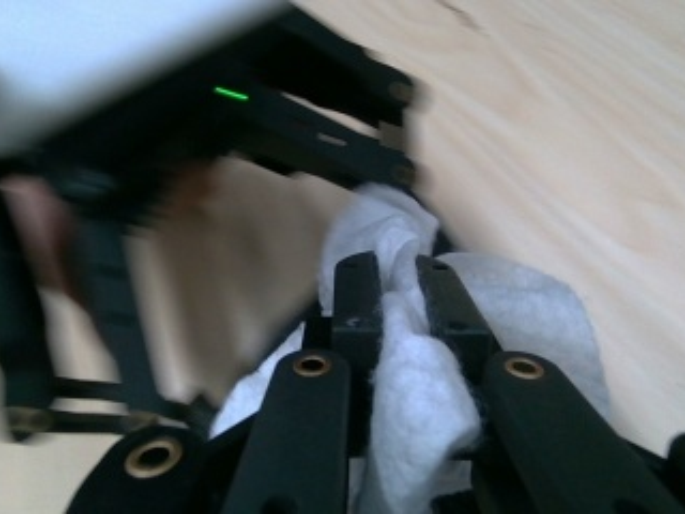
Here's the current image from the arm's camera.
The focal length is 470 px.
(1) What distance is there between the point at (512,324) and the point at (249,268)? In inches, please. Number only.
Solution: 4.6
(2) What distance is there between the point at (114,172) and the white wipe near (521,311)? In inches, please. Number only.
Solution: 3.5
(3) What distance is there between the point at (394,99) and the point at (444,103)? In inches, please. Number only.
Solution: 4.1
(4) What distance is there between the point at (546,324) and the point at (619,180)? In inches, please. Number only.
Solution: 4.4
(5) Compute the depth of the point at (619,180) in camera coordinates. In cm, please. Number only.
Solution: 17.3
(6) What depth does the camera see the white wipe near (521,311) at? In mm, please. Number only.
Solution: 92
